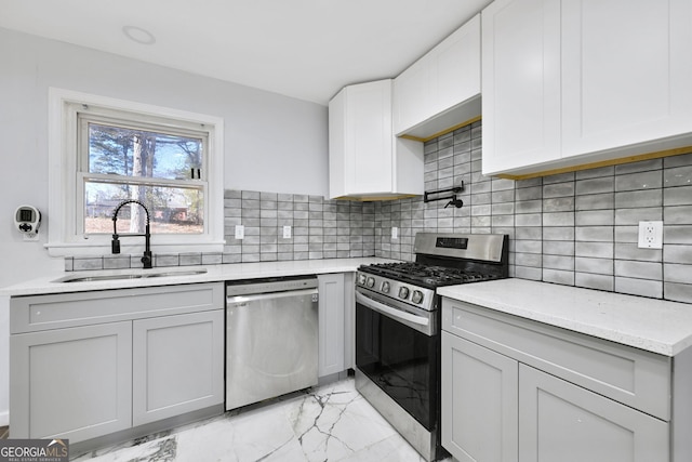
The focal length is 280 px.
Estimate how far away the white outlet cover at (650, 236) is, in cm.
123.2
